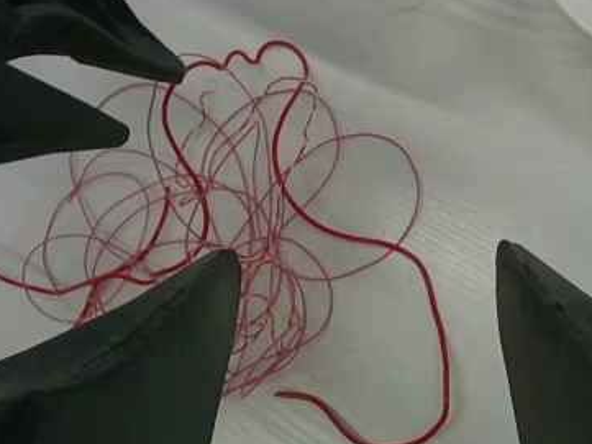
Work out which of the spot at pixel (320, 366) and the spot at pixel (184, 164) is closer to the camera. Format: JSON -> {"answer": "spot at pixel (320, 366)"}
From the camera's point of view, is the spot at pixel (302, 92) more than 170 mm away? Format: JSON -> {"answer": true}
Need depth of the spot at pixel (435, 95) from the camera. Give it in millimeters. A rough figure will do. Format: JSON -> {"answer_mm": 335}
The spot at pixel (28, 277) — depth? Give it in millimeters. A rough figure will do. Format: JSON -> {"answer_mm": 414}
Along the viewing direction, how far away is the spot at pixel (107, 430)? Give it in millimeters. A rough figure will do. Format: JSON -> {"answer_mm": 85}
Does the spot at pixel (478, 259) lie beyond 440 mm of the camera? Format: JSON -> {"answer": false}
